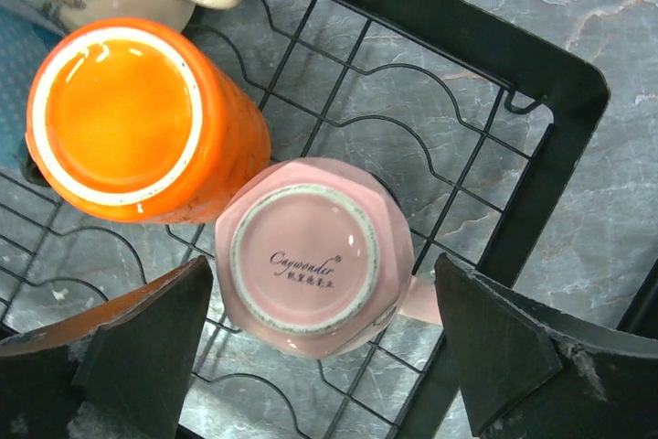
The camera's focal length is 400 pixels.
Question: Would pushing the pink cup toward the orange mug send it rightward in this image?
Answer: no

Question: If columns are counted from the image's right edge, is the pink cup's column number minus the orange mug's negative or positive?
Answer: negative

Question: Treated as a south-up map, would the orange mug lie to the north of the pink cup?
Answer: no

